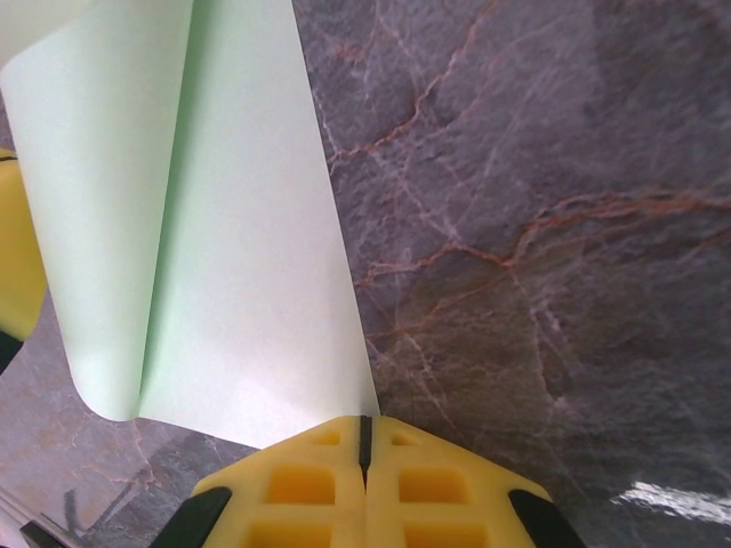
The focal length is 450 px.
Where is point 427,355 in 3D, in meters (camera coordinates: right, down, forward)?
(0.010, 0.015, 0.078)

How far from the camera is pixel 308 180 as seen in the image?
0.077 m

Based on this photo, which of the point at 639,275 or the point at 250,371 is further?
the point at 250,371

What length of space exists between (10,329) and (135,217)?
0.138ft

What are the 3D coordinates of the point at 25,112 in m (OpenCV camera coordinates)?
(-0.059, -0.027, 0.076)

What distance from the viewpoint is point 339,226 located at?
0.077m

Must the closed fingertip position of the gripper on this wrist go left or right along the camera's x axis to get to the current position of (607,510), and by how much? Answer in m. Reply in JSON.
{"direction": "right", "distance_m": 0.037}

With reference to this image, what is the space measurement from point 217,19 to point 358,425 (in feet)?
0.247

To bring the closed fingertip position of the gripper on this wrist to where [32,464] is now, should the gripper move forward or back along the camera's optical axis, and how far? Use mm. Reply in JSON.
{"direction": "forward", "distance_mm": 217}

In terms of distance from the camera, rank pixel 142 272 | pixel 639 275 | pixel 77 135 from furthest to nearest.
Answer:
pixel 142 272 > pixel 77 135 > pixel 639 275

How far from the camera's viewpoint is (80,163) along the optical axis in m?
0.080

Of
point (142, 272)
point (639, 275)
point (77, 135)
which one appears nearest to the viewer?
point (639, 275)

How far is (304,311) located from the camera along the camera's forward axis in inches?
3.55

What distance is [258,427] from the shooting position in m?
0.118

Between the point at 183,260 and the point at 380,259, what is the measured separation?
5.4 cm

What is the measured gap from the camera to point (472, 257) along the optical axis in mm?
66

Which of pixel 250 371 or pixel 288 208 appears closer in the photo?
pixel 288 208

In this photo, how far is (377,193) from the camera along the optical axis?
0.070m

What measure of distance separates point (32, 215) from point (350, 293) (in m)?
0.070

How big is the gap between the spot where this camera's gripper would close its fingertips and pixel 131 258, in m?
0.064

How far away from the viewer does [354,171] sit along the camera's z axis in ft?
0.233

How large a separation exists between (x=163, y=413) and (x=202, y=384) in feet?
0.119

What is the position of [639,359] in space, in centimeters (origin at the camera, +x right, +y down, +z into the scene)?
(3.6, 1.2, 5.8)

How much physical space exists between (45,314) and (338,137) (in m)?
0.168

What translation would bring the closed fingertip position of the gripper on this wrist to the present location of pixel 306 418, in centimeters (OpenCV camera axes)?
(-1.5, -0.1, 1.1)

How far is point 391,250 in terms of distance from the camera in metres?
0.073
